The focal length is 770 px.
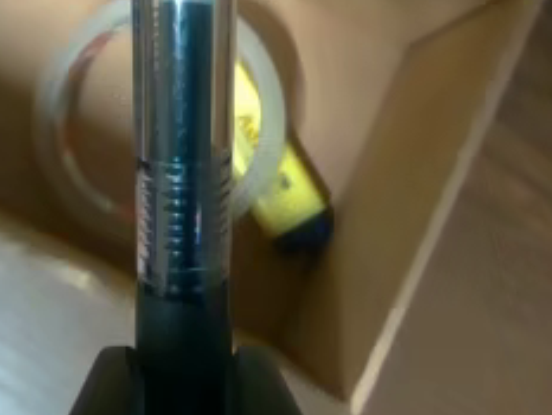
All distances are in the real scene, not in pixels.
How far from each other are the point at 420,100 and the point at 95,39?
11.9 cm

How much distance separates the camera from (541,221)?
1.081 feet

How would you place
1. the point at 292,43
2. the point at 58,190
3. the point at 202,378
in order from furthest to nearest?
the point at 292,43 > the point at 58,190 > the point at 202,378

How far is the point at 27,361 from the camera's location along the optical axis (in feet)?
0.959

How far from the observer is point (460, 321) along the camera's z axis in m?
0.324

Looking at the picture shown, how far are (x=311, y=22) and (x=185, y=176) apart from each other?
0.777 ft

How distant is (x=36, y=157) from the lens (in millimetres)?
287

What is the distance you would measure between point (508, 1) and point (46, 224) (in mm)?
180

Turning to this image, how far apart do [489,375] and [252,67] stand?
0.156m

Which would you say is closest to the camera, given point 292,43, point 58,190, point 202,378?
point 202,378

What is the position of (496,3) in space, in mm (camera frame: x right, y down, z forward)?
(67, -63, 240)

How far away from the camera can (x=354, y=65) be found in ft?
1.022

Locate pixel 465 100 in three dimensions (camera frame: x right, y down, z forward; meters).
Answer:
(0.054, -0.032, 0.230)

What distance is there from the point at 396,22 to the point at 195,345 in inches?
8.90

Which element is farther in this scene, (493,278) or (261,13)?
(493,278)

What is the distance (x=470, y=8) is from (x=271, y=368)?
195 mm

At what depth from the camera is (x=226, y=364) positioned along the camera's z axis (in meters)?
0.092

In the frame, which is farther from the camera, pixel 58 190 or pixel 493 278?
pixel 493 278

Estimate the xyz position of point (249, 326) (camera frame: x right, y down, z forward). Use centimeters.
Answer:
(-1.1, 4.4, 30.1)

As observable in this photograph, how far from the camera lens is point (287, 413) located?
0.080 metres

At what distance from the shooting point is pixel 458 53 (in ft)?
0.831

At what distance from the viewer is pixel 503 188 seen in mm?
327

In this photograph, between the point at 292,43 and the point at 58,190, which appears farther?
the point at 292,43
